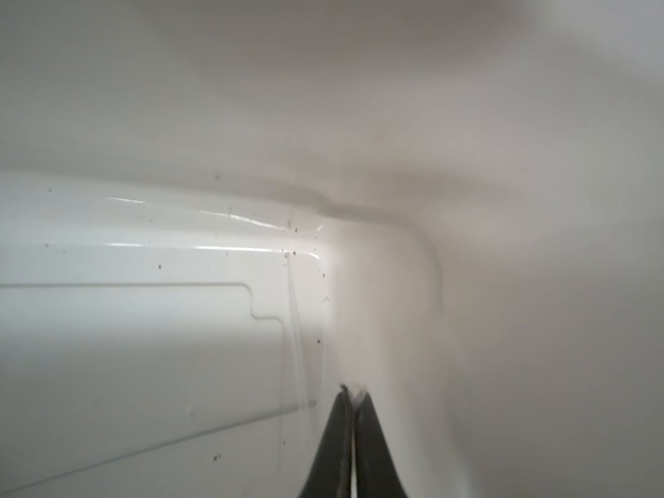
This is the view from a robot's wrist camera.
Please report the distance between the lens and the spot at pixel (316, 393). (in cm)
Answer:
18.9 centimetres.
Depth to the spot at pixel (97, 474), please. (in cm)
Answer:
15.6 centimetres.
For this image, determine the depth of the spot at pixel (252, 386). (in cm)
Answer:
17.8 centimetres.
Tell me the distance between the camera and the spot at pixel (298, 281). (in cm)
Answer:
18.3 centimetres.
